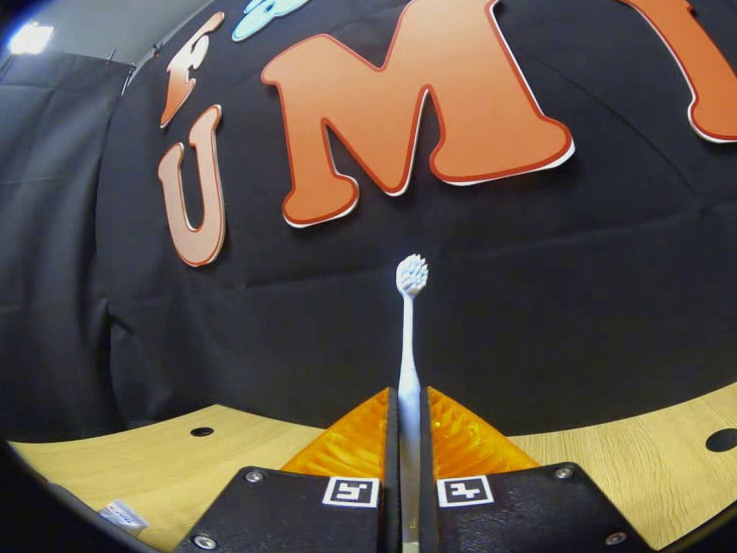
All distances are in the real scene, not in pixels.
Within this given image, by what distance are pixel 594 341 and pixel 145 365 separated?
935 mm

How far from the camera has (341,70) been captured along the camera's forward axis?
0.32 m

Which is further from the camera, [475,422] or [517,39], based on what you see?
[517,39]

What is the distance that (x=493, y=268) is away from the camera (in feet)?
0.97

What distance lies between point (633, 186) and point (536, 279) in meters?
0.14

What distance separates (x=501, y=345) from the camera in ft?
1.01

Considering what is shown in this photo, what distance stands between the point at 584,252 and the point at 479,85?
21.6cm

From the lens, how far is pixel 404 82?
0.29 meters

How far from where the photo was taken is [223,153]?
446mm

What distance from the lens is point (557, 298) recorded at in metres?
0.27

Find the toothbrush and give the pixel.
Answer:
[408,355]

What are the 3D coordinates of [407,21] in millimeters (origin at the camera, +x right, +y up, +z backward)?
(35, 347, -264)

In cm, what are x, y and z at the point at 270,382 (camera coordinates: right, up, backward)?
(-17.2, -20.8, -50.6)

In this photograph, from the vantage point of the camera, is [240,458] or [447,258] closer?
[447,258]

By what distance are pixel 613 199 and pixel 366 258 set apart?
0.890 feet

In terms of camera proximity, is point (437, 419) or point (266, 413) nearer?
point (437, 419)

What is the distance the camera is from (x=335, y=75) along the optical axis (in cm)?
32.3

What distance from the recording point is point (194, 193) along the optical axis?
1.685 feet
